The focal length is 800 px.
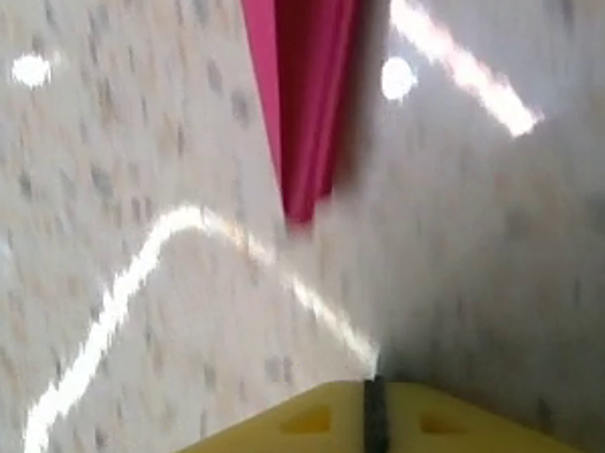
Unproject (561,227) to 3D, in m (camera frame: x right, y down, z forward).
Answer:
(0.025, 0.000, 0.075)

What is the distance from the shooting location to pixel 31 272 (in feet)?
0.433

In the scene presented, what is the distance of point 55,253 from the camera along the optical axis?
12.6 cm

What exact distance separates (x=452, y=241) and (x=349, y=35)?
2.4 centimetres

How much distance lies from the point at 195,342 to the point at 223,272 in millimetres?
15

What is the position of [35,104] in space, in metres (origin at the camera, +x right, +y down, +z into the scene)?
(-0.038, -0.017, 0.114)

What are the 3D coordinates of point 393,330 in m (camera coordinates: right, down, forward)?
(0.011, 0.012, 0.092)

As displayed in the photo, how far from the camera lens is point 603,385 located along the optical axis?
7.9cm

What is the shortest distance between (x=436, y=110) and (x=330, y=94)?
0.035 ft

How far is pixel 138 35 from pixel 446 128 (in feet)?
0.137

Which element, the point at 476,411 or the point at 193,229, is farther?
the point at 193,229

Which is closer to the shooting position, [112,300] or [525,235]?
[525,235]

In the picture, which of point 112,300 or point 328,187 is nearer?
point 328,187

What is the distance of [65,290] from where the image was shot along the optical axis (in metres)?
0.128

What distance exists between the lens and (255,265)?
101 mm

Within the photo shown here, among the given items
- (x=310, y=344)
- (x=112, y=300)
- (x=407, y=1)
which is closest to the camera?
(x=407, y=1)

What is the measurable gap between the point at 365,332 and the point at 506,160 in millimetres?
30

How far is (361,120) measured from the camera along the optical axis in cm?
8.3

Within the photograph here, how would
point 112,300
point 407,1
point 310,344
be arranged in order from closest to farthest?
point 407,1, point 310,344, point 112,300

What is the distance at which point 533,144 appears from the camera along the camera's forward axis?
0.073 meters

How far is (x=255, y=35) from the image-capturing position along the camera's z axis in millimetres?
77

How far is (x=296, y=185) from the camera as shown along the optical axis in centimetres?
8.5
